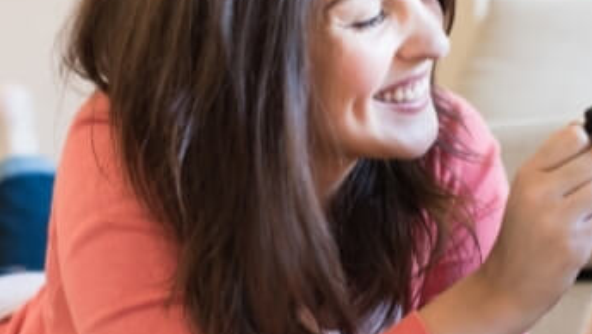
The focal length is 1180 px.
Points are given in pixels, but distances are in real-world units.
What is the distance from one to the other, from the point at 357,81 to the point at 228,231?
17 cm

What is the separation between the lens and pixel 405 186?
3.96ft

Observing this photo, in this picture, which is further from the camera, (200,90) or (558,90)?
(558,90)

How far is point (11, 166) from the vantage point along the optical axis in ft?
7.02

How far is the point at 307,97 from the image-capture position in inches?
40.0

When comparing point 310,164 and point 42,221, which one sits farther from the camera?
point 42,221

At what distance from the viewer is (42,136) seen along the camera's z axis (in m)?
3.57

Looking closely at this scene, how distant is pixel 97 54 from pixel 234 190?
0.24m

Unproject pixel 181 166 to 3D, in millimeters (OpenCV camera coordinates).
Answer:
(-97, -1, 1018)

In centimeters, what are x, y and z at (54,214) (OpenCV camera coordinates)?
(-23, 5, 116)

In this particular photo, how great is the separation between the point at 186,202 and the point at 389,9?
0.25 meters

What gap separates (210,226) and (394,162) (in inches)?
10.9

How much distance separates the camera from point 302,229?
1.00 metres

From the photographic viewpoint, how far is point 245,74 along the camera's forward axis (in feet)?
3.31

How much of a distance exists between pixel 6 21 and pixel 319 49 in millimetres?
2684

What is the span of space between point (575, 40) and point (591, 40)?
4 centimetres

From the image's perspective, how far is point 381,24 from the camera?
1.03 m

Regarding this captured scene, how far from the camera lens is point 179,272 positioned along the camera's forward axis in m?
0.98

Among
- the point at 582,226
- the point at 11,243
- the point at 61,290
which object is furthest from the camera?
the point at 11,243

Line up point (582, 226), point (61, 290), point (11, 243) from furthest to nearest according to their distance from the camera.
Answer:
point (11, 243)
point (61, 290)
point (582, 226)

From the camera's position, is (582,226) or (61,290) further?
(61,290)

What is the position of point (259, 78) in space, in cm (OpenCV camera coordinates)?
(-3, -7, 100)

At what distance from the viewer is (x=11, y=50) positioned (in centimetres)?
354
